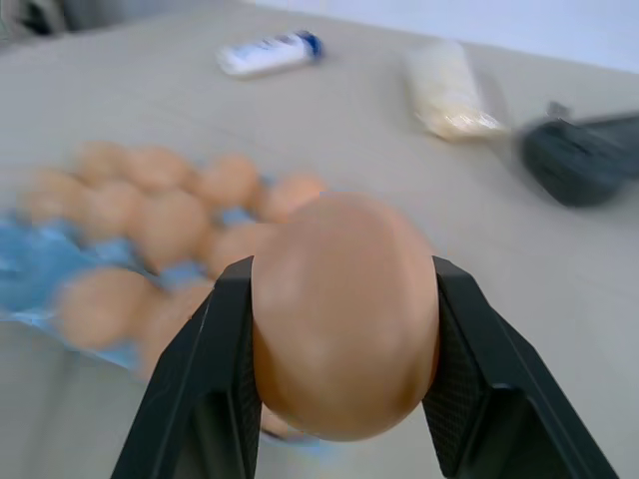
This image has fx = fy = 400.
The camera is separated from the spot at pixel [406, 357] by 6 cm.
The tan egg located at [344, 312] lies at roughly 6 cm from the camera.
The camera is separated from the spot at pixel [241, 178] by 26 cm.
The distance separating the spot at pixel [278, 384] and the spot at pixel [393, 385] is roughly 2 cm.
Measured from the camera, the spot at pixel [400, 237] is 7 cm away.
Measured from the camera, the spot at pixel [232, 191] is 25 cm away.
